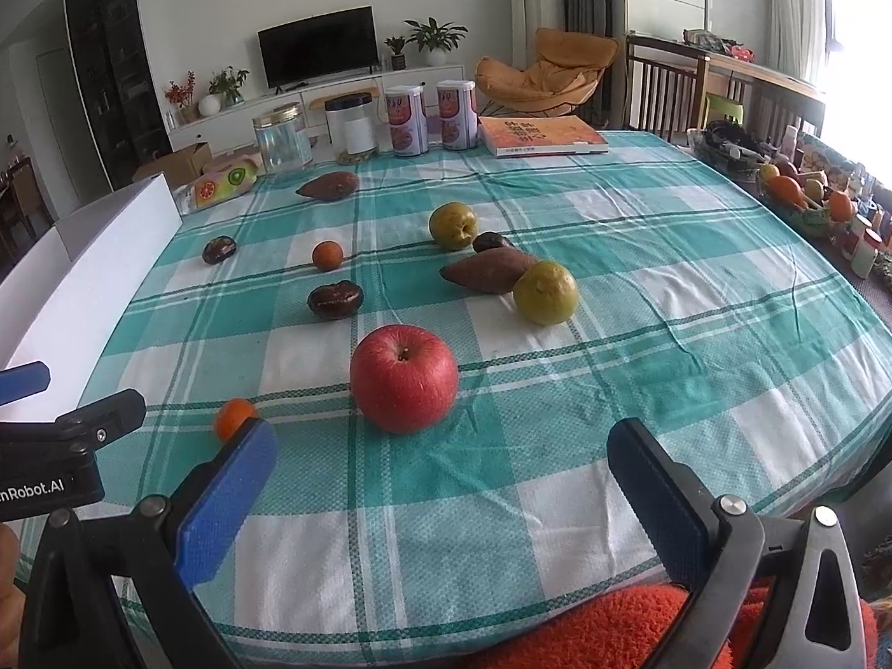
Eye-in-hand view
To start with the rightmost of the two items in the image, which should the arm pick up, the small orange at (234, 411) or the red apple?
the red apple

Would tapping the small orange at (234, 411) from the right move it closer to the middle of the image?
no

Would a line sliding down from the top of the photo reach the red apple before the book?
no

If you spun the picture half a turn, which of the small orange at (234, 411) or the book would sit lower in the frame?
the book

